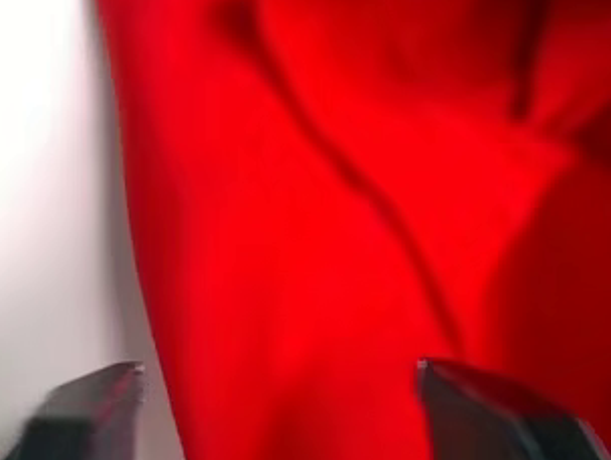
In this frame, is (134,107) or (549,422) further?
(134,107)

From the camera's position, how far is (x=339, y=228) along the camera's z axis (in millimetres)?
144

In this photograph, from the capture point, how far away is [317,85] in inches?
5.84

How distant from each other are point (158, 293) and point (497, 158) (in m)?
0.070

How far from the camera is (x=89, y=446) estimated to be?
0.070 meters

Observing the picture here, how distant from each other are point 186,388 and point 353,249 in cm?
4.1

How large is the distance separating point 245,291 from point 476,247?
0.044m

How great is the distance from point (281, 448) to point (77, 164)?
0.064 meters

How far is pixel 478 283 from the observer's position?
0.464 feet

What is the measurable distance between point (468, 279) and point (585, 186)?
1.19 inches

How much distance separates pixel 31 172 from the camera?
0.446 feet

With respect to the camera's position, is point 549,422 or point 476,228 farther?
point 476,228

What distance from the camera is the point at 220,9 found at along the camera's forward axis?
15.7 cm

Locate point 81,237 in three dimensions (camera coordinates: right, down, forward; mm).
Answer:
(-39, 1, 134)

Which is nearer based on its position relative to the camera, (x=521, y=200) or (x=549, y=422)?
(x=549, y=422)

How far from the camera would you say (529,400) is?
7.9 cm

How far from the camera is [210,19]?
15.6 cm

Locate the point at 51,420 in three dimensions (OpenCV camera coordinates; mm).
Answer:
(-25, 18, 73)

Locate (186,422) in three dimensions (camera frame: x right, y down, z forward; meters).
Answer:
(-0.018, 0.029, 0.116)

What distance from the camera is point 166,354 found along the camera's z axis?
0.402 ft
